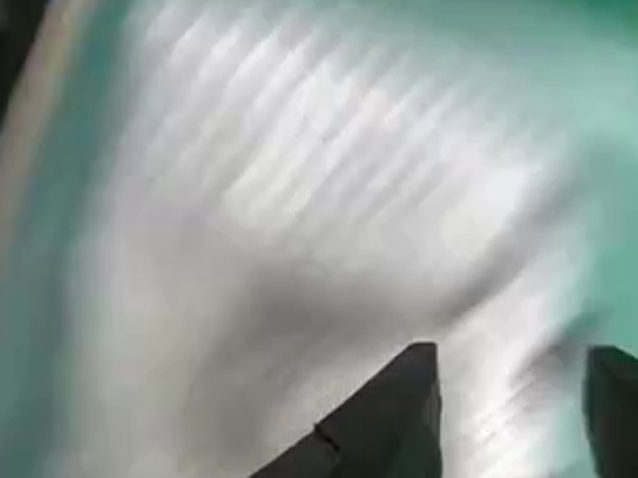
Prompt: Is the surface at (573,380) less than 0.2 metres away from where the picture was taken?
Response: No

Prompt: Camera distance of the surface at (70,36), in m? Round it. Just the number.
Response: 0.32

Prompt: What's the camera depth reading for the surface at (93,91), in m? Round it. Just the number.
Response: 0.32

Prompt: How much distance lies between the surface at (382,102) and the surface at (93,91), point to point, in m? Round it. Just the number.
Response: 0.12

Prompt: Find the distance between the surface at (430,97) and the surface at (573,380). In m, please. Round it. Just the number.
Response: 0.15

Prompt: how about the surface at (32,45), is it farther than 0.2 metres from the camera
Response: Yes

